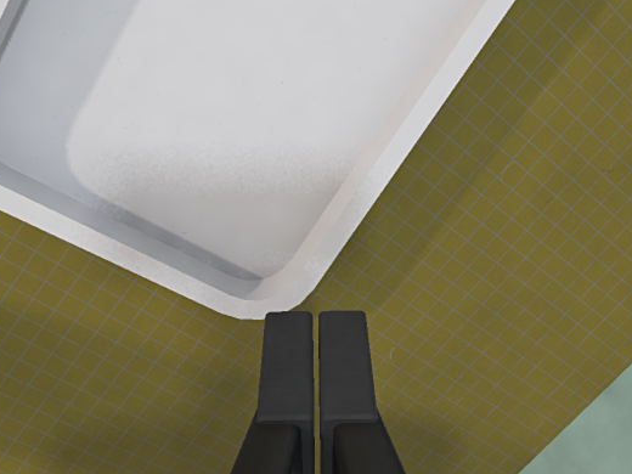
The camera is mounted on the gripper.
Q1. Please compare the point at column 560, row 473 and the tray at column 214, row 89 and say which is nearer to the camera. Return JSON.
A1. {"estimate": "tray at column 214, row 89"}

Q2. Estimate the distance between the camera and the point at column 514, row 32. Report lengths in millimeters. Return JSON.
A2. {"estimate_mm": 220}

Q3. Quick one: the point at column 522, row 382 or the point at column 186, row 117, which is farther out from the camera? Return JSON.
A3. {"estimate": "point at column 522, row 382"}

Q4. between the point at column 259, row 257 and the point at column 43, row 61 which is further from camera
Return JSON.
A4. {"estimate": "point at column 259, row 257"}

Q5. Measure how far the tray at column 214, row 89 and the point at column 560, row 473 are from each other. Report lengths in millimeters. Return JSON.
A5. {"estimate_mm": 566}

Q6. what's the real distance the point at column 186, row 117 to the point at column 522, row 382
Report lengths in millimeters. Return JSON.
A6. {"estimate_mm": 186}

Q7. depth of the point at column 51, row 124
Report lengths in millimeters. Return JSON.
A7. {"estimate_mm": 206}

